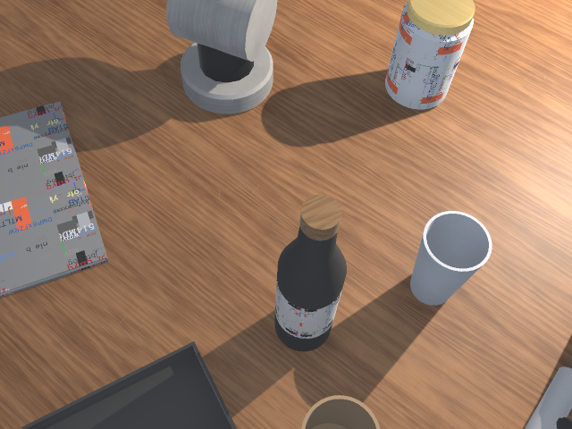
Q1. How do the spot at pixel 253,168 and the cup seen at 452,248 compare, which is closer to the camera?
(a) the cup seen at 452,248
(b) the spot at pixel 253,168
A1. a

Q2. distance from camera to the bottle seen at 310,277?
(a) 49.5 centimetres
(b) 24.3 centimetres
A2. a

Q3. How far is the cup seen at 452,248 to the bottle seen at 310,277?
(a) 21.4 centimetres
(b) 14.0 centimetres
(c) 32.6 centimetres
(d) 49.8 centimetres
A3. a

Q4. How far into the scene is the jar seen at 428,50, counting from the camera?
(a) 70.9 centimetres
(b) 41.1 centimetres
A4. a

